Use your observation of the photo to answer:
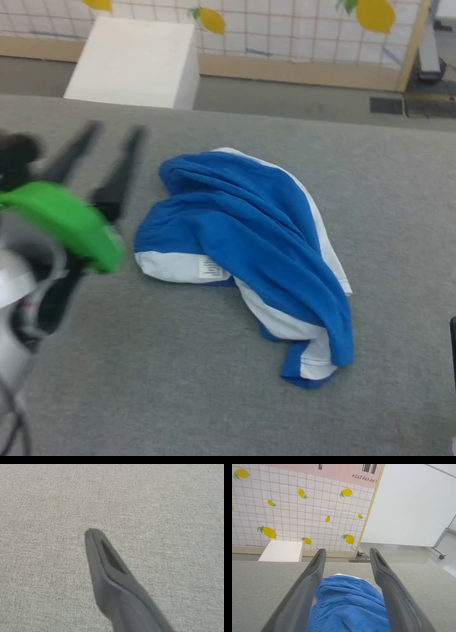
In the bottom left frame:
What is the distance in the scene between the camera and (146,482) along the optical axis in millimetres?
306

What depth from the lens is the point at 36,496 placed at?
27.4 centimetres

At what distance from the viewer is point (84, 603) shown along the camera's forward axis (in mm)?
188

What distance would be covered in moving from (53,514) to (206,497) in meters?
0.14

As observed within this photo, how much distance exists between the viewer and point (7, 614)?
17.6cm

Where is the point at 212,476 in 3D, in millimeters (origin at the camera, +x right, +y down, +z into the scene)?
(103, -77, 321)

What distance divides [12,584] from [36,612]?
0.03 metres

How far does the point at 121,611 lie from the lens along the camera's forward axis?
82mm

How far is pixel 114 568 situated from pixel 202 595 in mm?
124

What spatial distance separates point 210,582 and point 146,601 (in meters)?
0.14

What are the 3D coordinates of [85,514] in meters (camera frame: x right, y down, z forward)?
(-0.023, -0.030, 0.255)

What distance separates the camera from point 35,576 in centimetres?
19.8

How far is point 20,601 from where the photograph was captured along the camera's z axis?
183 millimetres

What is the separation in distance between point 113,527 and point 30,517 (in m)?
0.08

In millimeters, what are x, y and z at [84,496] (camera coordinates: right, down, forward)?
(-26, -52, 278)

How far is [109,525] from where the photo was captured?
0.24 m

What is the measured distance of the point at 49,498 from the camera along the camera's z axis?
0.27 meters
